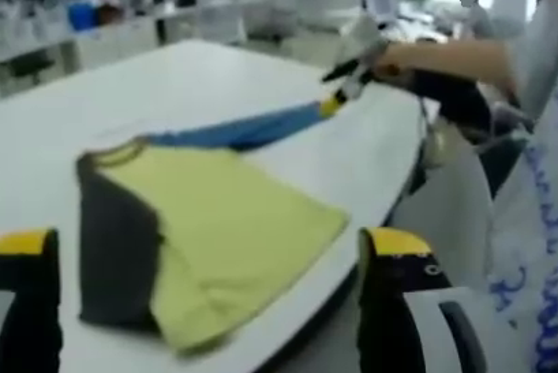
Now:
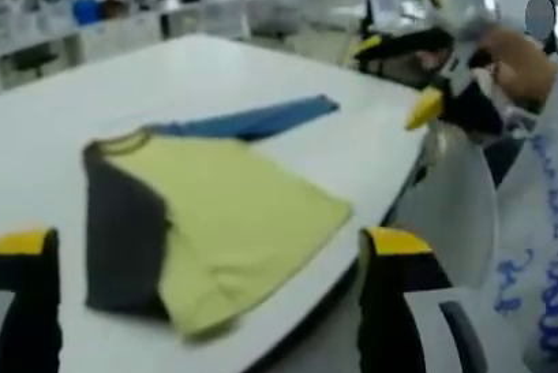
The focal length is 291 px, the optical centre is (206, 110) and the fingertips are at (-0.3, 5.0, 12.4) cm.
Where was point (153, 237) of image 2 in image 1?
[145, 251]
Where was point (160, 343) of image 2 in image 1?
[153, 358]
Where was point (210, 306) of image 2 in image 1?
[203, 321]
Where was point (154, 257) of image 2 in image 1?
[146, 272]
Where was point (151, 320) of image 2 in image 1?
[143, 335]
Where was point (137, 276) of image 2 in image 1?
[128, 291]
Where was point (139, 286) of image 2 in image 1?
[131, 301]
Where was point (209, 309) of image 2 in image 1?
[201, 324]
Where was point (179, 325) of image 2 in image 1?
[171, 341]
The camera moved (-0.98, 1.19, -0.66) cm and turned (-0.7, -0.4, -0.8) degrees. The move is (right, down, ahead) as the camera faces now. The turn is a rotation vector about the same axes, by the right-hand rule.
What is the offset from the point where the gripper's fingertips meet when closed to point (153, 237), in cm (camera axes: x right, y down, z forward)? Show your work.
In image 1: (145, 251)
Lens distortion: too large to triangulate
Depth ≈ 34.8 cm
Right of the camera ≈ -6.8 cm
Down from the camera ≈ 16.4 cm
Offset = (right, down, depth) - fingertips = (-6.8, 16.4, 34.8) - (-0.3, 5.0, 12.4) = (-6.5, 11.4, 22.4) cm
If I closed now, would that point be between the fingertips? no
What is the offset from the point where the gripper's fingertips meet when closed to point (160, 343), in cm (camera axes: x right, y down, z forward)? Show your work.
In image 1: (153, 358)
Lens distortion: too large to triangulate
Depth ≈ 22.9 cm
Right of the camera ≈ -4.8 cm
Down from the camera ≈ 24.4 cm
Offset = (right, down, depth) - fingertips = (-4.8, 24.4, 22.9) - (-0.3, 5.0, 12.4) = (-4.5, 19.4, 10.5) cm
If I closed now, would that point be between the fingertips? no
